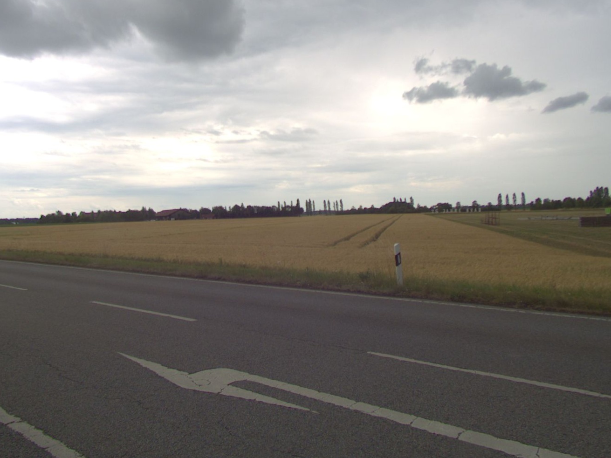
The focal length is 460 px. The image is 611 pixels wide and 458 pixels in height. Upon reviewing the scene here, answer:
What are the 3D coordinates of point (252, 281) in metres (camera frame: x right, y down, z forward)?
(-1.38, 1.32, 11.98)

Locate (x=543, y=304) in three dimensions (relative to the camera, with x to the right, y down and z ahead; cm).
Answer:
(402, 124, 858)

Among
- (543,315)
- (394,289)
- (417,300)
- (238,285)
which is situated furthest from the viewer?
(238,285)

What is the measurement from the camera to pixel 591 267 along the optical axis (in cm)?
1463

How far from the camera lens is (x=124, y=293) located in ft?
34.0

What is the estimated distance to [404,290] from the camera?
10.1 m

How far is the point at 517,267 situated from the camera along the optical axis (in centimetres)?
1589

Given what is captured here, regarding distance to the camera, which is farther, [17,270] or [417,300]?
[17,270]

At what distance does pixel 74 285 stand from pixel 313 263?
8.92 metres

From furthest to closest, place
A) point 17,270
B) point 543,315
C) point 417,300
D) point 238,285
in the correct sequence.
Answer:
point 17,270 → point 238,285 → point 417,300 → point 543,315

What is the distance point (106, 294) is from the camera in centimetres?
1004

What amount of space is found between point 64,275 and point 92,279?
6.18ft

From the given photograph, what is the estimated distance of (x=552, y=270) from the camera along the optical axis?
48.5 ft

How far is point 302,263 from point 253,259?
8.63 ft

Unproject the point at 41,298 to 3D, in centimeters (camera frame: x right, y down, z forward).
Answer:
(-560, 145, 928)

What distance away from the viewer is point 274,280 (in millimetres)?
11908

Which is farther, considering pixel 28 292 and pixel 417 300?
pixel 28 292

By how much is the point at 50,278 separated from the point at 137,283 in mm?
3640

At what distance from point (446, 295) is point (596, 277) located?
604 cm

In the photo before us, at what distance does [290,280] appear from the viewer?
1169cm

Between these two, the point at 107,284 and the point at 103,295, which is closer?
the point at 103,295

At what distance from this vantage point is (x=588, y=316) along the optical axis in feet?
25.9

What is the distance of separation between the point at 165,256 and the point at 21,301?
12.4m
